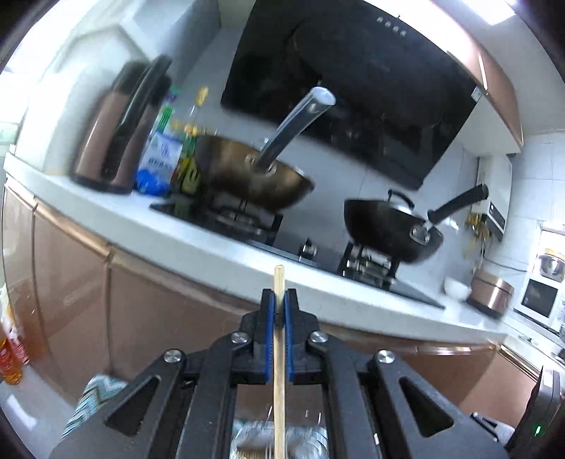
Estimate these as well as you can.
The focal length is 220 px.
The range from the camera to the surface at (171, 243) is 24 cm.
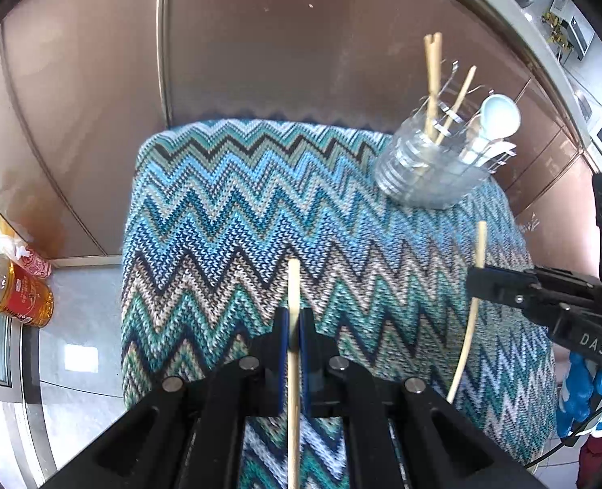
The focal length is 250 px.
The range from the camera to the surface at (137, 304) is 15 cm.
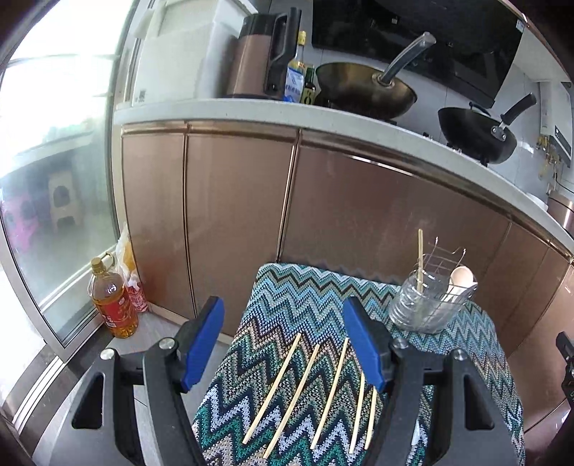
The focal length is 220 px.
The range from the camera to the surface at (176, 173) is 48 cm.
